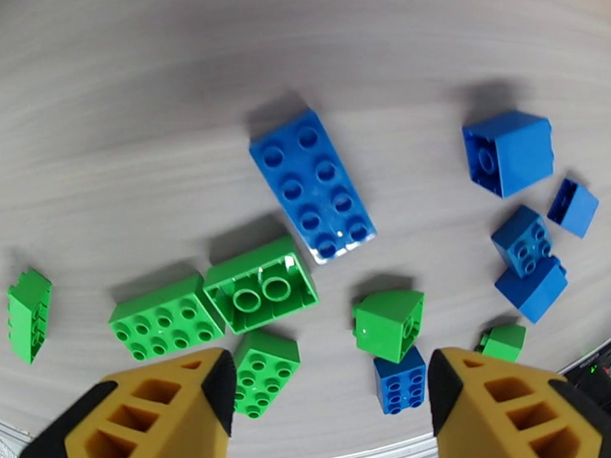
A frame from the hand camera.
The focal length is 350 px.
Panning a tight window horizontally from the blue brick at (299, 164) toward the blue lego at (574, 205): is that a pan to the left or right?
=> Right
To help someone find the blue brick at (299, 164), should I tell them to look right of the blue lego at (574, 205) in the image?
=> No
